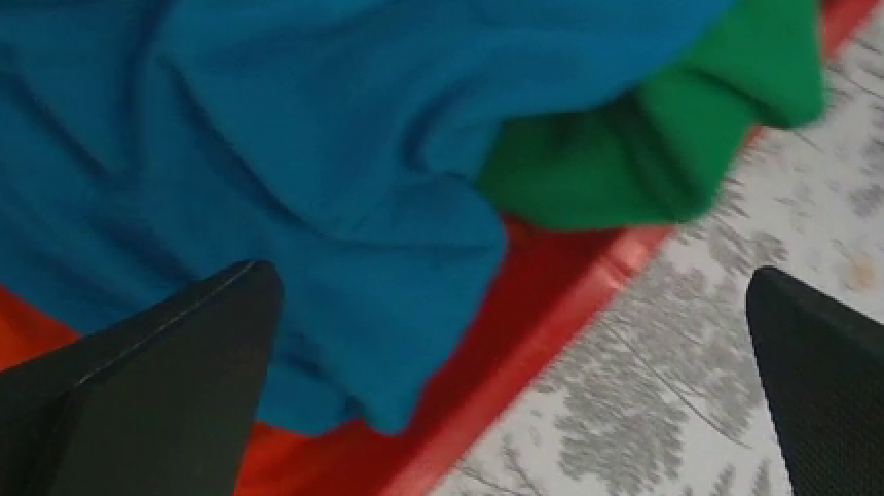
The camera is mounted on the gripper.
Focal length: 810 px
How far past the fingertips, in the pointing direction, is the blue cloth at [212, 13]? 71 mm
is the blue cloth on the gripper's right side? no
